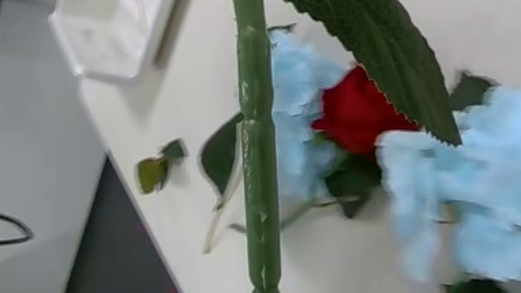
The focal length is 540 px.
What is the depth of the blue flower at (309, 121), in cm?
51.2
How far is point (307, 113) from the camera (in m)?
0.461
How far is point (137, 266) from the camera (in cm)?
254.8
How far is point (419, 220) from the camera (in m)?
0.298
